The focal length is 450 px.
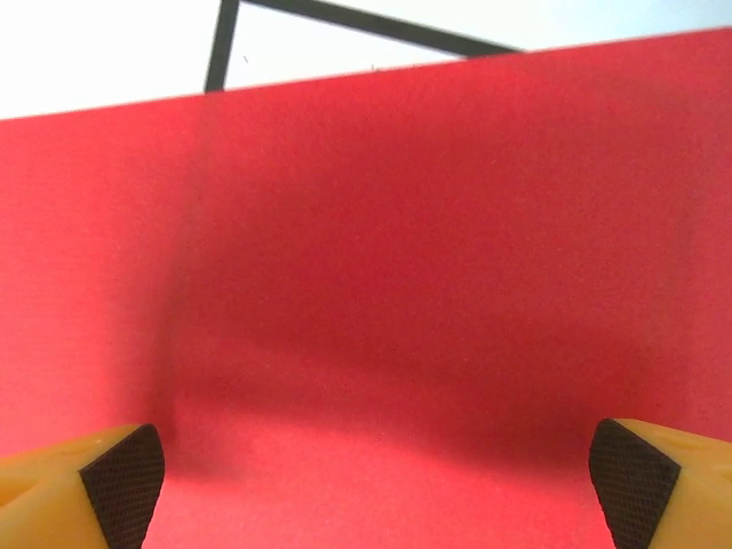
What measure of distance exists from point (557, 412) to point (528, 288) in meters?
0.03

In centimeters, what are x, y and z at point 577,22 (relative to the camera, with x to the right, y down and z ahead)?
(4.1, -5.0, 8.7)

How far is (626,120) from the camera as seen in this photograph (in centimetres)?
8.9

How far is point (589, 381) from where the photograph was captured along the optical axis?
9.7cm

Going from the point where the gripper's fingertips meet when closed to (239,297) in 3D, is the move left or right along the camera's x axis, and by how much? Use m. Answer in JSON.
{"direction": "left", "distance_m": 0.029}

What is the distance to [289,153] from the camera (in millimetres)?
92

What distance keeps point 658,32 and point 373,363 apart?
8.6 cm

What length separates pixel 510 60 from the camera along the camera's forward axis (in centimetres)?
8.8

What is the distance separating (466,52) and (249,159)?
0.05 m

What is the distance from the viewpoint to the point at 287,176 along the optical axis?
0.09 meters

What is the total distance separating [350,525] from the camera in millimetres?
104

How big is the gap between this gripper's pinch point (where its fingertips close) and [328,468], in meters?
0.02

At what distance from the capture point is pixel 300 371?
0.324 ft

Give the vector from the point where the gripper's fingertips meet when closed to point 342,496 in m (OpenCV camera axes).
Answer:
(-0.007, 0.015, 0.010)

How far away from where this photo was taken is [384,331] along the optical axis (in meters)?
0.10

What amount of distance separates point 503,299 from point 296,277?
0.04 meters

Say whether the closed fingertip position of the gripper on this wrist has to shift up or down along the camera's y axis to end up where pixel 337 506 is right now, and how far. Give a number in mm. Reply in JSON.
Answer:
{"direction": "down", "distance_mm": 18}

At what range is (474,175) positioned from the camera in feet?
0.30

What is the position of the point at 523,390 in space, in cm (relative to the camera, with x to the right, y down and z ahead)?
(3.4, 2.4, 9.8)

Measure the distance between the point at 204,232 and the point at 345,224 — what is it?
0.098ft

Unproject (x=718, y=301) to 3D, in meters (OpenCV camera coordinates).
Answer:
(0.074, 0.005, 0.094)

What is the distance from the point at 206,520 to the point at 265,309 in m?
0.05
